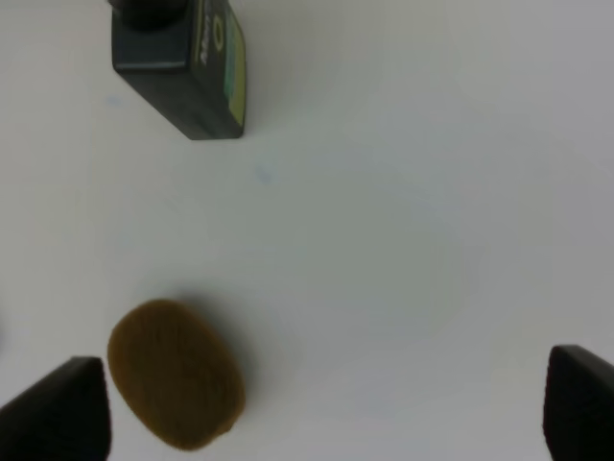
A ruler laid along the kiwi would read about 8.0 centimetres.
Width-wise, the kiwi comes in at 5.7 centimetres.
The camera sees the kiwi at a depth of 29.6 centimetres.
